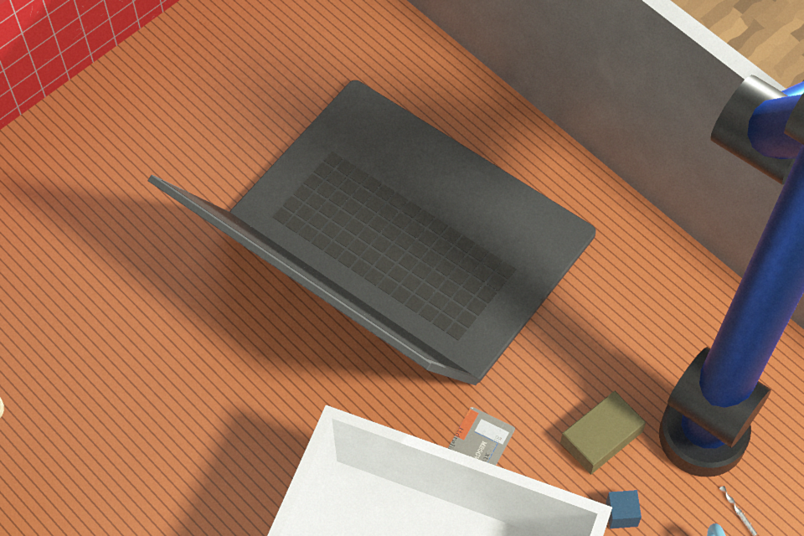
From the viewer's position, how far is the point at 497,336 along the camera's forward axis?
1.736m

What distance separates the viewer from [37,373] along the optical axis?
1732 millimetres

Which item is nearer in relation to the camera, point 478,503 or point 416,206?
point 478,503

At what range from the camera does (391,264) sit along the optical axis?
177.9cm

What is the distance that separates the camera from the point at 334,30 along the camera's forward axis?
6.401ft

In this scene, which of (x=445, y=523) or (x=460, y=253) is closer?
(x=445, y=523)

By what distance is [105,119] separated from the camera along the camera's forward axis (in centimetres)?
189.1

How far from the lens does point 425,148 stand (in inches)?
72.97

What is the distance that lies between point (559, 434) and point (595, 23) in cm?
43.9

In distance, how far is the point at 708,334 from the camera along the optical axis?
1.748m

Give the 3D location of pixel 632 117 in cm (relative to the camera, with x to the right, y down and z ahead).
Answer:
(25.4, -16.5, 173.7)

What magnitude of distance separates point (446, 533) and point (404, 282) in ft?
0.960

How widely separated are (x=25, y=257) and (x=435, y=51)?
550mm

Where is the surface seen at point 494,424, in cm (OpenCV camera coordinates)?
(10.0, 16.8, 169.8)

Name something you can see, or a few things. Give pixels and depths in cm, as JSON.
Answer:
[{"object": "cube", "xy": [624, 509], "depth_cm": 162.1}, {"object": "laptop", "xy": [405, 233], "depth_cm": 179.9}]

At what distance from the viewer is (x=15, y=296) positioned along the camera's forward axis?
5.833ft

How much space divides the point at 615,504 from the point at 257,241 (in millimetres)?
457
